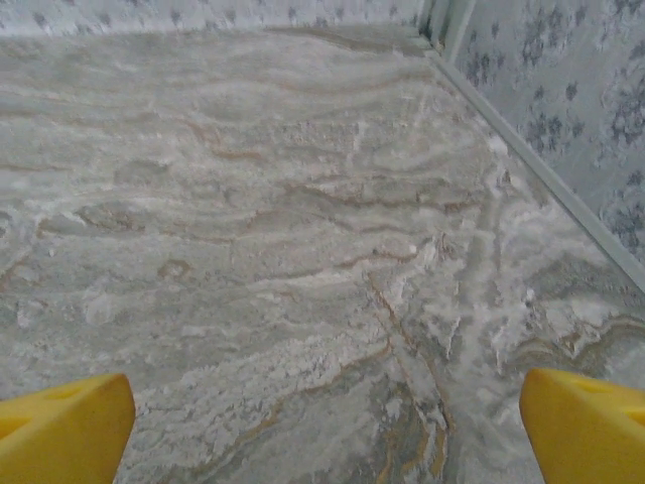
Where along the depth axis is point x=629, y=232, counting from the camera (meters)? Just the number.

0.285

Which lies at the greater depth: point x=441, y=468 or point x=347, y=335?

point x=347, y=335

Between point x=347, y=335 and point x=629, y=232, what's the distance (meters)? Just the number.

0.244

